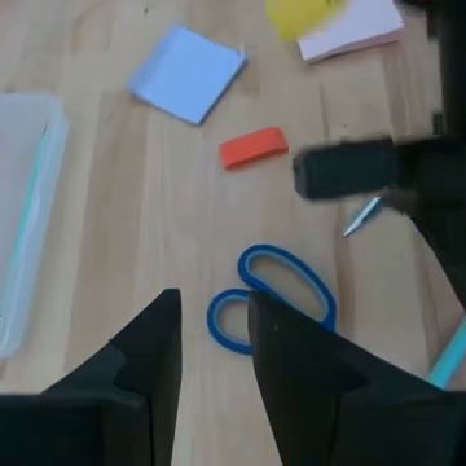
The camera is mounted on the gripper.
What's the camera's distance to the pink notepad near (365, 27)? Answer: I'd say 0.325 metres.
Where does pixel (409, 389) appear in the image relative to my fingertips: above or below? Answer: Pixel (409, 389) appears below the fingertips in the image.
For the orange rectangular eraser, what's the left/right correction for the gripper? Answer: Estimate: 0.052 metres to the right.
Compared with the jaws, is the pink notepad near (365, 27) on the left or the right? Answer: Easy: right.
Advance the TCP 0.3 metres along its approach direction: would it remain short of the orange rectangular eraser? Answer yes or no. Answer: no
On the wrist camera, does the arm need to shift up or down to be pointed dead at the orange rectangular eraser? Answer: Looks like up.
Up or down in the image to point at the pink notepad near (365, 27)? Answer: In the picture, up.
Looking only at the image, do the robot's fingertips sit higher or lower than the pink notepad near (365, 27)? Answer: In the image, the robot's fingertips appear lower than the pink notepad near (365, 27).
